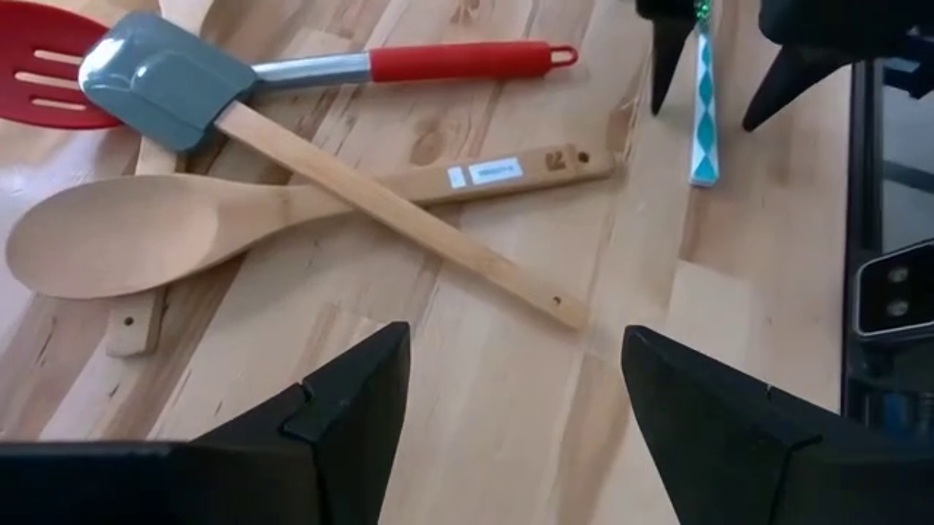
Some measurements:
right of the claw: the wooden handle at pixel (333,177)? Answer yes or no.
No
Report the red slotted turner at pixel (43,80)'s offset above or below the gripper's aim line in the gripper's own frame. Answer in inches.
The up/down move of the end effector in its own frame that lines it up with the red slotted turner at pixel (43,80) is 2.5 in up.
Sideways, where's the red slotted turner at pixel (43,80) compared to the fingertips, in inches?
9.5 in to the left to line up with the red slotted turner at pixel (43,80).
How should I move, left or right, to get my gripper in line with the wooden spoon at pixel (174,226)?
Pretty sure it's left.
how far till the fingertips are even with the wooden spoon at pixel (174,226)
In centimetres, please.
12.4 cm or so.
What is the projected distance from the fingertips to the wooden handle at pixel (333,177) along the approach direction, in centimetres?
About 14.7 cm.
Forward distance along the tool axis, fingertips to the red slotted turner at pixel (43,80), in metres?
About 0.173 m.
